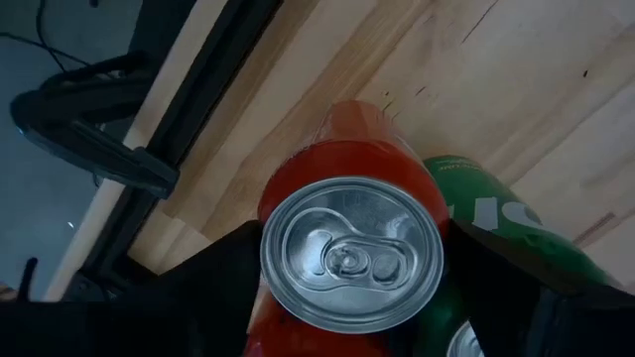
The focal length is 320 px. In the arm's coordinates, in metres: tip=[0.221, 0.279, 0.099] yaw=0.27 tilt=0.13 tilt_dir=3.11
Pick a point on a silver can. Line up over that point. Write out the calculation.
Silver can: pixel (351, 249)
Going straight down, the gripper lands at: (349, 237)
Gap right in the picture ≈ 0.002 m
Gap up in the picture ≈ 0.006 m (measured in the arm's xy plane; from this camera angle, the point appears below the landing spot)
Picture right, in the arm's axes = (cos(yaw), sin(yaw)) = (cos(0.27), sin(0.27)) = (0.964, 0.267)
Picture up, in the arm's axes = (-sin(yaw), cos(yaw)) = (-0.267, 0.964)
Move = gap right * picture right + gap up * picture up = 0.002 * (0.964, 0.267) + 0.006 * (-0.267, 0.964) = (0.000, 0.006) m
Goal = tip + move = (0.221, 0.279) + (0.000, 0.006) = (0.221, 0.285) m
Length of the move = sqrt(0.000^2 + 0.006^2) = 0.006 m
Lined up already (within 0.02 m)? 0.006 < 0.02, so yes
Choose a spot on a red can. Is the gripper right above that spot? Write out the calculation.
Red can: pixel (358, 148)
Going straight down, the gripper lands at: (349, 237)
Gap right in the picture ≈ 0.003 m
Gap up in the picture ≈ 0.032 m
Picture right, in the arm's axes = (cos(yaw), sin(yaw)) = (cos(0.27), sin(0.27)) = (0.964, 0.267)
Picture up, in the arm's axes = (-sin(yaw), cos(yaw)) = (-0.267, 0.964)
Move = gap right * picture right + gap up * picture up = 0.003 * (0.964, 0.267) + 0.032 * (-0.267, 0.964) = (-0.006, 0.032) m
Goal = tip + move = (0.221, 0.279) + (-0.006, 0.032) = (0.215, 0.311) m
Length of the move = sqrt((-0.006)^2 + 0.032^2) = 0.033 m
Lined up (within 0.02 m)? 0.033 >= 0.02, so no
